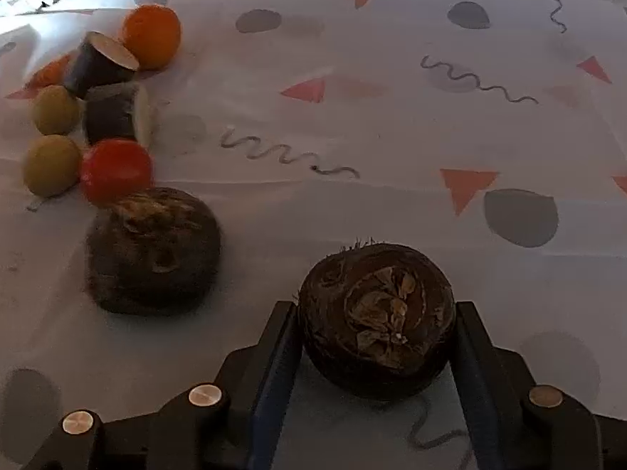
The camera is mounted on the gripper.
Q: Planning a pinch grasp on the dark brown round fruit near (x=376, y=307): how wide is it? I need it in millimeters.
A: Roughly 38mm.
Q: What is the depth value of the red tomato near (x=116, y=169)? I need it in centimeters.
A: Roughly 14.3cm.
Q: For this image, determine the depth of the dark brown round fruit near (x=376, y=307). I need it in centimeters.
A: Roughly 10.4cm.
